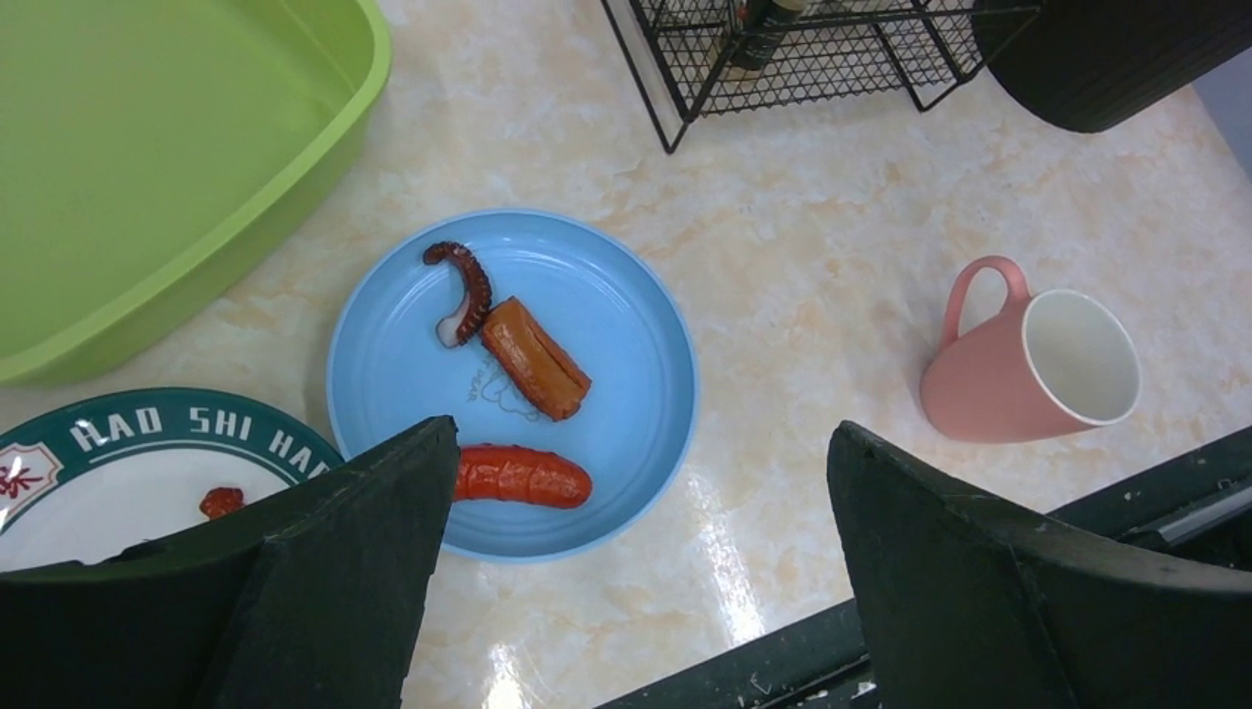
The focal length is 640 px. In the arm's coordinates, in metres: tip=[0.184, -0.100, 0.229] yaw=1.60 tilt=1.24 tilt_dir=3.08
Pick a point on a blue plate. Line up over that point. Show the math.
Blue plate: pixel (402, 380)
Where the gripper would land: (537, 526)
Error right in the image: about -0.078 m
Error up in the image: about 0.075 m
Image right, in the arm's axes = (cos(yaw), sin(yaw)) = (cos(1.60), sin(1.60)) = (-0.029, 1.000)
Image up, in the arm's axes = (-sin(yaw), cos(yaw)) = (-1.000, -0.029)
Move = error right * image right + error up * image up = -0.078 * (-0.029, 1.000) + 0.075 * (-1.000, -0.029) = (-0.073, -0.080) m
New position = tip + move = (0.184, -0.100) + (-0.073, -0.080) = (0.111, -0.180) m
Distance to move = sqrt((-0.073)^2 + (-0.080)^2) = 0.108 m
Lined up before moving (within 0.02 m)? 0.108 >= 0.02, so no
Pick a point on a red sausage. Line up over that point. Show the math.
Red sausage: pixel (510, 473)
Where the gripper would land: (537, 526)
Error right in the image: about -0.017 m
Error up in the image: about 0.025 m
Image right, in the arm's axes = (cos(yaw), sin(yaw)) = (cos(1.60), sin(1.60)) = (-0.029, 1.000)
Image up, in the arm's axes = (-sin(yaw), cos(yaw)) = (-1.000, -0.029)
Move = error right * image right + error up * image up = -0.017 * (-0.029, 1.000) + 0.025 * (-1.000, -0.029) = (-0.025, -0.018) m
New position = tip + move = (0.184, -0.100) + (-0.025, -0.018) = (0.159, -0.118) m
Distance to move = sqrt((-0.025)^2 + (-0.018)^2) = 0.031 m
Lined up before moving (within 0.02 m)? 0.031 >= 0.02, so no
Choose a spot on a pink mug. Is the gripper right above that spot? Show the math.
Pink mug: pixel (1032, 380)
Where the gripper would land: (537, 526)
Error right in the image: about 0.252 m
Error up in the image: about 0.074 m
Image right, in the arm's axes = (cos(yaw), sin(yaw)) = (cos(1.60), sin(1.60)) = (-0.029, 1.000)
Image up, in the arm's axes = (-sin(yaw), cos(yaw)) = (-1.000, -0.029)
Move = error right * image right + error up * image up = 0.252 * (-0.029, 1.000) + 0.074 * (-1.000, -0.029) = (-0.081, 0.250) m
New position = tip + move = (0.184, -0.100) + (-0.081, 0.250) = (0.103, 0.150) m
Distance to move = sqrt((-0.081)^2 + 0.250^2) = 0.263 m
Lined up (within 0.02 m)? 0.263 >= 0.02, so no
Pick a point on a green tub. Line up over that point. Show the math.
Green tub: pixel (185, 104)
Where the gripper would land: (537, 526)
Error right in the image: about -0.218 m
Error up in the image: about 0.232 m
Image right, in the arm's axes = (cos(yaw), sin(yaw)) = (cos(1.60), sin(1.60)) = (-0.029, 1.000)
Image up, in the arm's axes = (-sin(yaw), cos(yaw)) = (-1.000, -0.029)
Move = error right * image right + error up * image up = -0.218 * (-0.029, 1.000) + 0.232 * (-1.000, -0.029) = (-0.226, -0.225) m
New position = tip + move = (0.184, -0.100) + (-0.226, -0.225) = (-0.042, -0.325) m
Distance to move = sqrt((-0.226)^2 + (-0.225)^2) = 0.319 m
Lined up before moving (within 0.02 m)? 0.319 >= 0.02, so no
